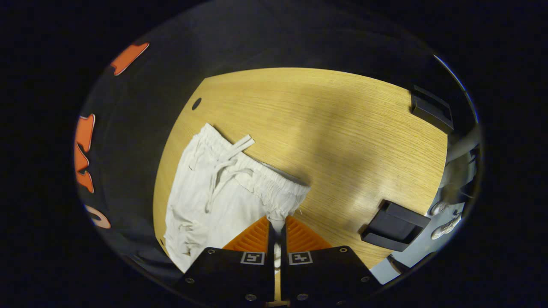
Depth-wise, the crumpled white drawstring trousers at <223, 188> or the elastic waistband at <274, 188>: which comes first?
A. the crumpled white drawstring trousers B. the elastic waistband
B
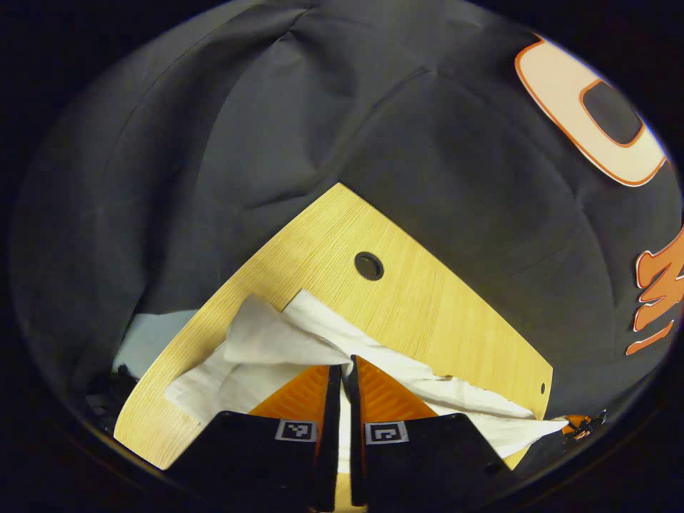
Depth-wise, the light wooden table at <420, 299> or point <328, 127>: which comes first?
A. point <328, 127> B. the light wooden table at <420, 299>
A
